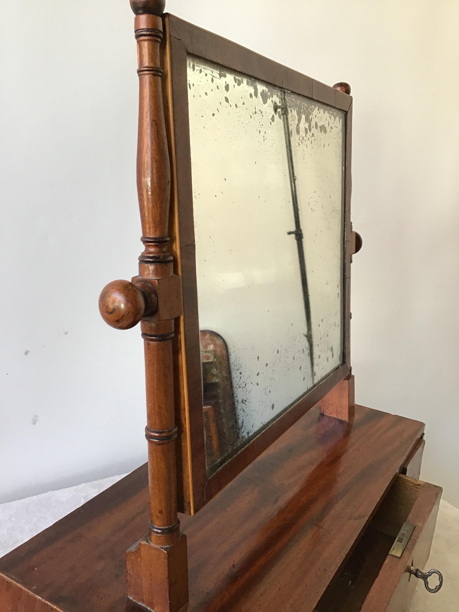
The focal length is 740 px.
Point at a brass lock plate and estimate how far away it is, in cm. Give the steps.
Pixel: (402, 540)
Edges: (393, 556), (410, 523)
Apparent span = √((410 − 393)² + (556 − 523)²) = 37 px
Physical span ≈ 3.8 cm
Distance = focal length × physical span / apparent span = 740 × 3.8 / 37 = 76.0 cm
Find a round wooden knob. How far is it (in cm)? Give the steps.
Pixel: (122, 304)
Edges: (114, 280), (129, 328)
Apparent span = √((129 − 114)² + (328 − 280)²) = 50 px
Physical span ≈ 3.9 cm
Distance = focal length × physical span / apparent span = 740 × 3.9 / 50 = 57.7 cm
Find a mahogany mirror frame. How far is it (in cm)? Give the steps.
Pixel: (183, 252)
Edges: (198, 509), (227, 43)
Apparent span = √((227 − 198)² + (509 − 43)²) = 467 px
Physical span ≈ 39.6 cm
Distance = focal length × physical span / apparent span = 740 × 39.6 / 467 = 62.7 cm
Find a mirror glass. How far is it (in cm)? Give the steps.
Pixel: (264, 248)
Edges: (254, 435), (264, 83)
Apparent span = √((264 − 254)² + (435 − 83)²) = 352 px
Physical span ≈ 34.9 cm
Distance = focal length × physical span / apparent span = 740 × 34.9 / 352 = 73.4 cm
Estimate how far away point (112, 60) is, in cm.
97.8
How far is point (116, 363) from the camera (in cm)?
109.2
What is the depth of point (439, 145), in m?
1.192
